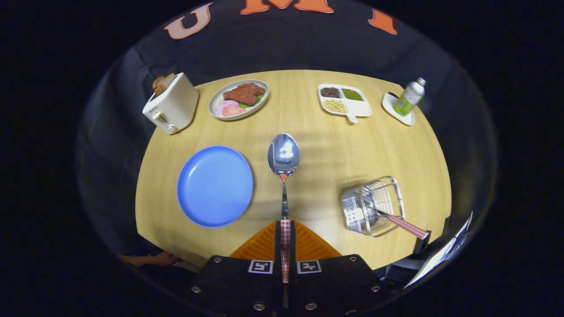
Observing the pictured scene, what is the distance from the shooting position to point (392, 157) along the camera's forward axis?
288 mm

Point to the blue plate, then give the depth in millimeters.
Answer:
[215, 186], 299 millimeters

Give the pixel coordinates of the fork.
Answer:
(403, 224)

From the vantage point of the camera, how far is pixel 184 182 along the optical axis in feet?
0.961

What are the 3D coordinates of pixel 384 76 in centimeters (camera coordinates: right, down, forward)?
(47.5, -48.4, 43.9)

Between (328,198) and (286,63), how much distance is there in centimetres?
63.3

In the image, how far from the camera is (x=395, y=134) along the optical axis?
0.312 metres

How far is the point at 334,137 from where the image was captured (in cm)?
32.3

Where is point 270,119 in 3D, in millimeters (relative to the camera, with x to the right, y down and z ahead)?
(-41, -134, 362)

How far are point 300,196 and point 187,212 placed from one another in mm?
265

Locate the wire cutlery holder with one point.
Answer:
(373, 205)

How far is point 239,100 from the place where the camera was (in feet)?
1.255

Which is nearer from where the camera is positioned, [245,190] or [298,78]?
[245,190]

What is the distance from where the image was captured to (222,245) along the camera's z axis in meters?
0.250

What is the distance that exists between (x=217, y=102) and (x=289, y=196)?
1.351 feet

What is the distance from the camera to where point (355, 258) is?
6.0cm

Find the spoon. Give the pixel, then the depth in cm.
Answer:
(283, 158), 17.4 cm

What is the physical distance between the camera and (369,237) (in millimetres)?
237

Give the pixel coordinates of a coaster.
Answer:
(405, 119)

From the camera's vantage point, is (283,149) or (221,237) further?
(221,237)

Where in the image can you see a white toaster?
(172, 105)

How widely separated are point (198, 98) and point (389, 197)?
737mm
